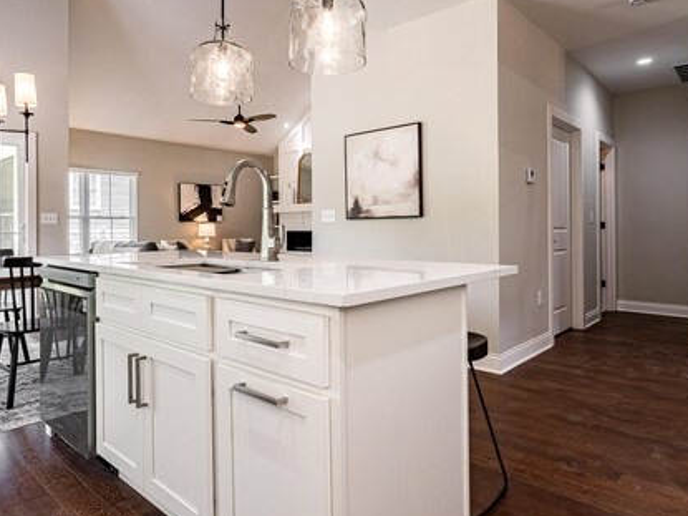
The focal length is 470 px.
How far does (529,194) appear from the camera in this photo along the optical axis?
12.6ft

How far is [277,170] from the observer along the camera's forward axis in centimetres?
1017

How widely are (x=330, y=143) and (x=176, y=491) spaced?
3278 mm

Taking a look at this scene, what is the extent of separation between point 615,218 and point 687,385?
3244 mm

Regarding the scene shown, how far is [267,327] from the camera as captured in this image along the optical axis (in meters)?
1.23

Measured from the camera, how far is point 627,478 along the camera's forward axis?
213cm

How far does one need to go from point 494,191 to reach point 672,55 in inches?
115

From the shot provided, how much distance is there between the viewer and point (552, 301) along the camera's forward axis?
443 cm

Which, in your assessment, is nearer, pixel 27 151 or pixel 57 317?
pixel 57 317

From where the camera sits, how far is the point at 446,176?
11.8ft

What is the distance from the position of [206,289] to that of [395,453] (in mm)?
694

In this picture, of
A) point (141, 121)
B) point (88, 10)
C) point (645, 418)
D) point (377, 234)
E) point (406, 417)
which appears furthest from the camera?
point (141, 121)

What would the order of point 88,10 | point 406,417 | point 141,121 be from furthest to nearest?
point 141,121 → point 88,10 → point 406,417

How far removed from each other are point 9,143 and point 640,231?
23.5 ft

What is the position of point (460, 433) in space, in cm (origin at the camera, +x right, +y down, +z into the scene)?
(35, 55, 156)

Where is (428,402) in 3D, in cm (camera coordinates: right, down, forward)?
(23, 41, 141)

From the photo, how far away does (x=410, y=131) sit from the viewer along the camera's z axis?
3.71 m

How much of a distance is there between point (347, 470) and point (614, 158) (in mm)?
6139

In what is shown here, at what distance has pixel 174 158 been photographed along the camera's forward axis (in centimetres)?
877

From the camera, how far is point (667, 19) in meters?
3.88

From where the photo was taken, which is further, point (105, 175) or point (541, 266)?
point (105, 175)

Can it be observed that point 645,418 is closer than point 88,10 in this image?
Yes

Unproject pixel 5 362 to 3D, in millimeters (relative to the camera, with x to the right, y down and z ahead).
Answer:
(-2684, 826, 3569)
